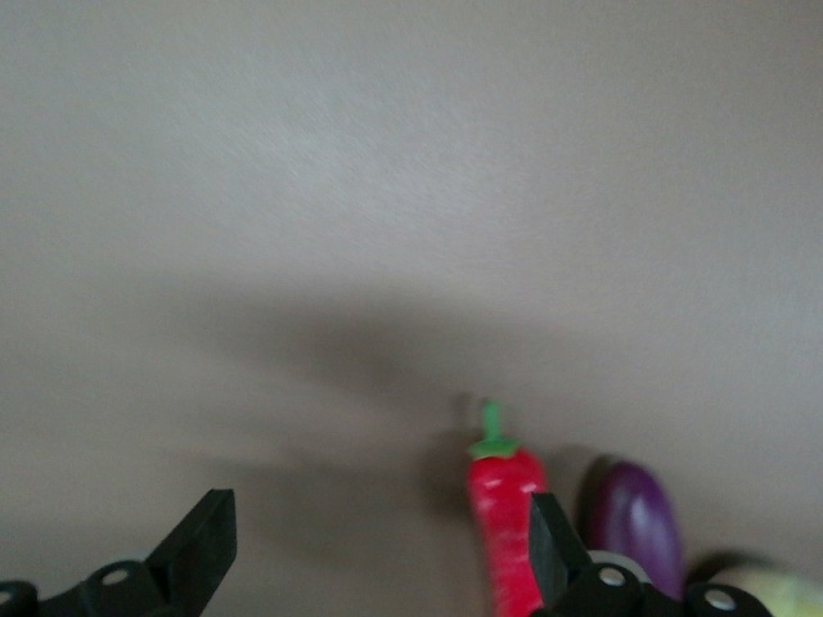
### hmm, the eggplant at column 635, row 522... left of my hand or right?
right

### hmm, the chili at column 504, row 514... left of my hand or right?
right

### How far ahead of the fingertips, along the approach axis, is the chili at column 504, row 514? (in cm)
about 4.0 cm

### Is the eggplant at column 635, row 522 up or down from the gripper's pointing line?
down

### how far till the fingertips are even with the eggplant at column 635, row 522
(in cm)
about 3.6 cm

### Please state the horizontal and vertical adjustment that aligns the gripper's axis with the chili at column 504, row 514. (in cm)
4.7 cm to the right, then 2.5 cm down

